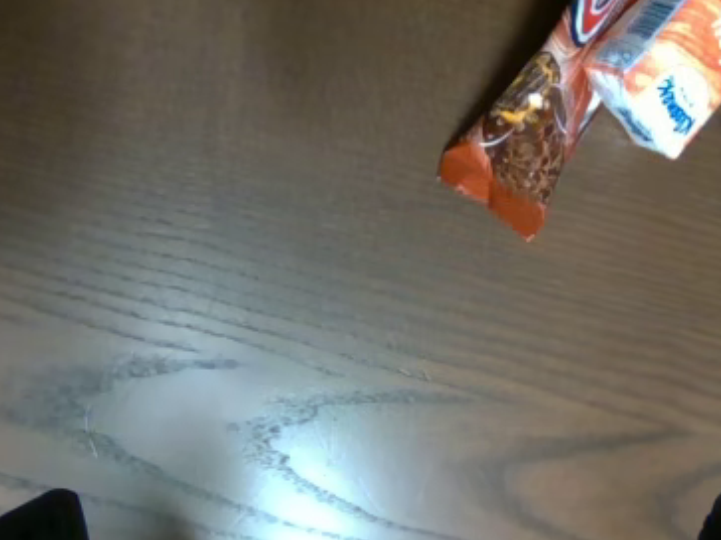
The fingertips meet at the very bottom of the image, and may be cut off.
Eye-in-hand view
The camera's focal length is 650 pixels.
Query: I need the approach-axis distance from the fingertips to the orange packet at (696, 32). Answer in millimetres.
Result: Roughly 182 millimetres
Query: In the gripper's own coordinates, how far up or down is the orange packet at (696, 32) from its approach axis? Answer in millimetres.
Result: 57 millimetres up
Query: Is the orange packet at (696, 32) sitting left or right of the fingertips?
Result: Right
